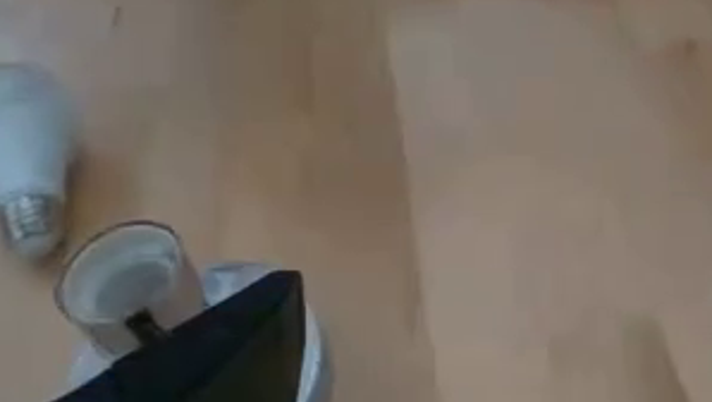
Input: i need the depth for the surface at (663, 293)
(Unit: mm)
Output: It's 283 millimeters away.
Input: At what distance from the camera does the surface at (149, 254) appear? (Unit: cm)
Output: The depth is 25.2 centimeters.
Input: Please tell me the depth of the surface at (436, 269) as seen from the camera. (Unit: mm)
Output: It's about 316 millimeters away.
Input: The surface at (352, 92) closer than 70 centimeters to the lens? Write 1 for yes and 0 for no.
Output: 1
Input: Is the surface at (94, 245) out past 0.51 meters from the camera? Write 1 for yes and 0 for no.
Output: 0
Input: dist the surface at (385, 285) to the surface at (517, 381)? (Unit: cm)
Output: About 6.8 centimeters apart.
